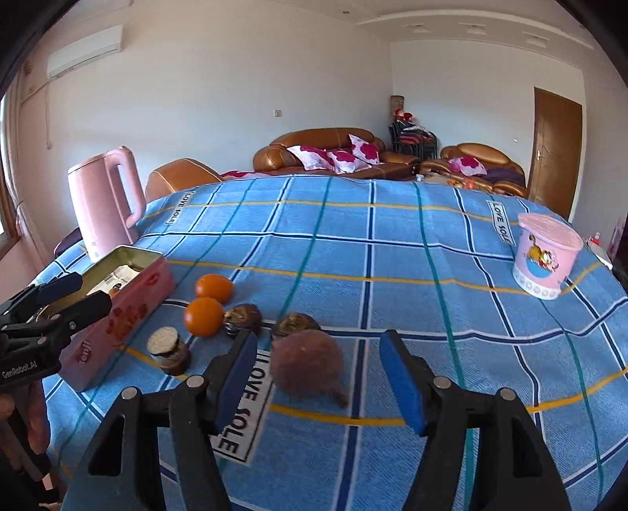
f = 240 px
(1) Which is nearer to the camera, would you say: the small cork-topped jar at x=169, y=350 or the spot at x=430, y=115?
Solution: The small cork-topped jar at x=169, y=350.
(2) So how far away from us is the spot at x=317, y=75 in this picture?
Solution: About 240.1 centimetres.
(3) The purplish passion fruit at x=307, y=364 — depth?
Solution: About 13.3 centimetres.
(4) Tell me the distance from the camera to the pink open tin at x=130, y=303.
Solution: About 20.2 centimetres.
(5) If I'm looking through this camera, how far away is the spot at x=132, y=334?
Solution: About 20.1 centimetres.
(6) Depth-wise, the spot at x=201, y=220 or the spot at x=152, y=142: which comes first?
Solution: The spot at x=201, y=220.
